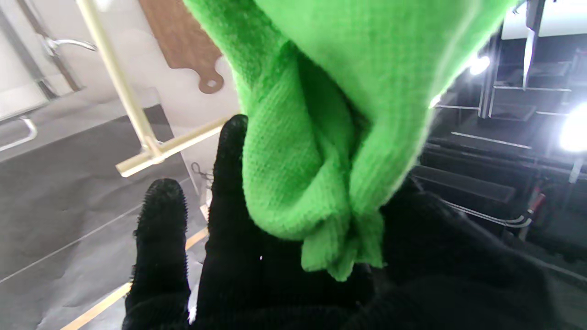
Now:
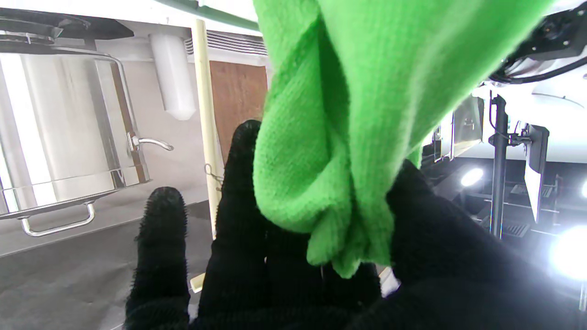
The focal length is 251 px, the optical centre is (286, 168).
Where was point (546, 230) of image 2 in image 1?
[553, 110]
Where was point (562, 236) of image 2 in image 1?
[571, 116]
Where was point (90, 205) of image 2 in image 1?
[27, 120]
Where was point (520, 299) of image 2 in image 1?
on the gripper
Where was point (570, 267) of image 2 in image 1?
[570, 144]
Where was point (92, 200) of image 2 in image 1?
[27, 115]
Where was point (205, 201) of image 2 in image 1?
[156, 106]
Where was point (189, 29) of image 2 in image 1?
out of view
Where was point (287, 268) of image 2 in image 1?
on the gripper
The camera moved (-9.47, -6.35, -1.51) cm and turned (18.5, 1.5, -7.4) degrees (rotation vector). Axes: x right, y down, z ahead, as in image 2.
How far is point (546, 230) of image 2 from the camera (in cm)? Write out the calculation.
In image 1: (553, 110)
Lens distortion: too large to triangulate
Depth by eye ≈ 288.0 cm
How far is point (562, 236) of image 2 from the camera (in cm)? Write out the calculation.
In image 1: (571, 116)
Lens distortion: too large to triangulate
Depth by eye ≈ 269.4 cm
